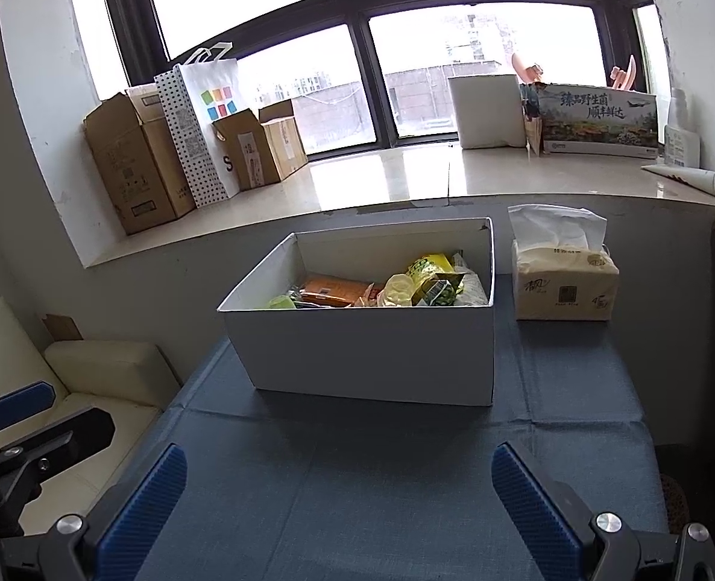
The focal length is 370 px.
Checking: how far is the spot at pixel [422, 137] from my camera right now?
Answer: about 101.1 centimetres
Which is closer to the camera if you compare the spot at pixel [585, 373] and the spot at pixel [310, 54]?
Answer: the spot at pixel [585, 373]
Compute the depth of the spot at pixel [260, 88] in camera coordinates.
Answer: about 103.7 centimetres
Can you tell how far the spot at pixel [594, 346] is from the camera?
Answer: about 37.8 centimetres
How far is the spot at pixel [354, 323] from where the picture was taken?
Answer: about 33.9 centimetres
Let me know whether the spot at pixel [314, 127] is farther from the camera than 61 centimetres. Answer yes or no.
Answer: yes
